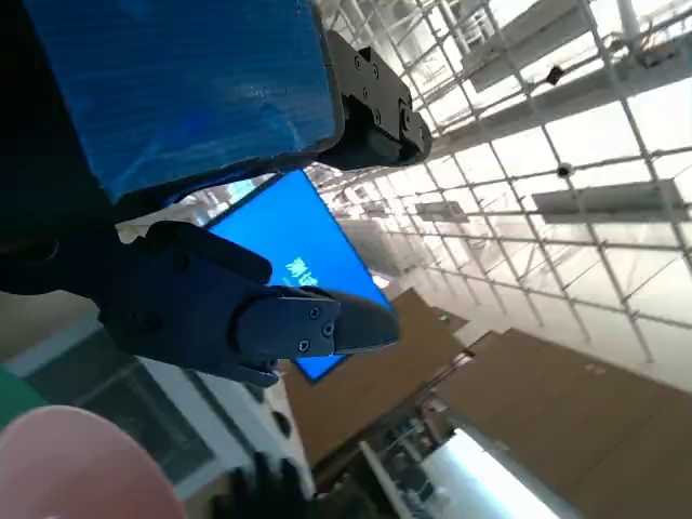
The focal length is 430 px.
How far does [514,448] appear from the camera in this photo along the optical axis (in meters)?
2.63

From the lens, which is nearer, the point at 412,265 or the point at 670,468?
the point at 670,468

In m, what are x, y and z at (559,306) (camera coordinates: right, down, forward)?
(1.931, 0.398, 3.788)

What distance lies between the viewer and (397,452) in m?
3.48

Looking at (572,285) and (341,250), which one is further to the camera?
(572,285)

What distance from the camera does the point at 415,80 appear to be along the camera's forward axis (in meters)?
3.89

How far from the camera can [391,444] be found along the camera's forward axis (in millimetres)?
3565

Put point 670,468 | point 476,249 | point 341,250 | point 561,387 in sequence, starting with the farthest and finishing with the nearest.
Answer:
point 476,249 → point 561,387 → point 670,468 → point 341,250

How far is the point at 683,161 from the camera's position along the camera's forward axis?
217.6 centimetres

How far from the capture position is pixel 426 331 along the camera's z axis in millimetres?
3647

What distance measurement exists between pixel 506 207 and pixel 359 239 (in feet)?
7.41

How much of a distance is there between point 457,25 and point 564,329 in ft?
8.85

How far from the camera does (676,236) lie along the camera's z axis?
2.46m

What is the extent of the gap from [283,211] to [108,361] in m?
0.69

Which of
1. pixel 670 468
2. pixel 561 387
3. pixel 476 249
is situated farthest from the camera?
pixel 476 249

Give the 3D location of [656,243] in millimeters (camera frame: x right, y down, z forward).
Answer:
(2013, -119, 2705)

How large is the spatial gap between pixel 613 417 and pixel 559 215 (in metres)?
1.44

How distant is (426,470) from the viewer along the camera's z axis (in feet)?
10.78

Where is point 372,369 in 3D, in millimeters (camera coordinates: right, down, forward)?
(225, 861, 3416)

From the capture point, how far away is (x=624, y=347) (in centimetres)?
327.6

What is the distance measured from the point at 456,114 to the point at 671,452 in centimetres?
275.4

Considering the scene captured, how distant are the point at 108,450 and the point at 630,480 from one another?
2642 mm

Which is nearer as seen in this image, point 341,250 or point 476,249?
point 341,250
